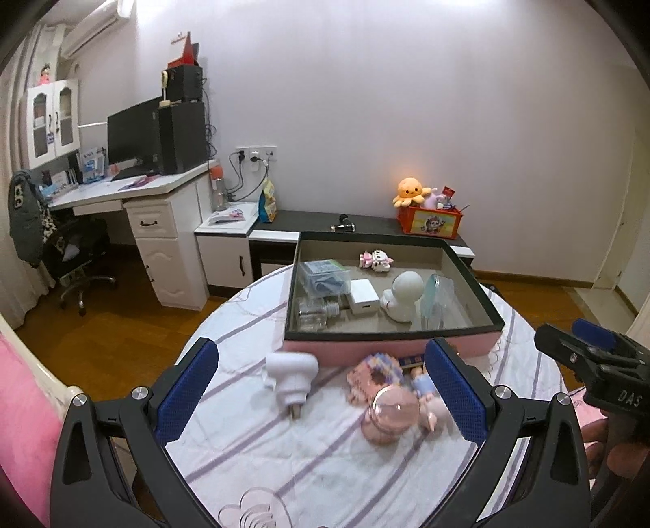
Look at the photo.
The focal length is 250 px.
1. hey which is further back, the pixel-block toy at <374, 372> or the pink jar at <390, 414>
The pixel-block toy.
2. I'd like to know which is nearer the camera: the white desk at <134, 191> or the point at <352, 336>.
The point at <352, 336>.
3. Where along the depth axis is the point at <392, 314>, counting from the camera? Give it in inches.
13.1 in.
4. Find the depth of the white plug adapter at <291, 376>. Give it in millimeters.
225 mm.
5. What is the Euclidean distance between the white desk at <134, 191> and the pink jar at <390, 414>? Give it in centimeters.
124.1 cm.
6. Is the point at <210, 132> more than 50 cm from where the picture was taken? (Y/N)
Y.
